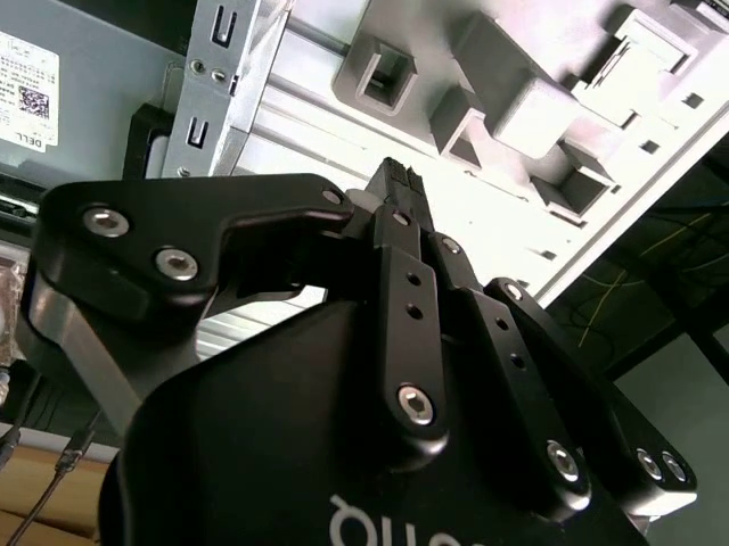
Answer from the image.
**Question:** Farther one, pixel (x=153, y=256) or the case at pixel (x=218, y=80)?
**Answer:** the case at pixel (x=218, y=80)

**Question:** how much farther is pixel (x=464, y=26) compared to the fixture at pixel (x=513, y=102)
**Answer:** around 4.1 inches

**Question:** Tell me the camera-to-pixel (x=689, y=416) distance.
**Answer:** around 59.7 inches

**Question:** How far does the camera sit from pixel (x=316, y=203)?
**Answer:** around 4.4 inches

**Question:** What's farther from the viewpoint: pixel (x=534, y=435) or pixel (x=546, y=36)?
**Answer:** pixel (x=546, y=36)

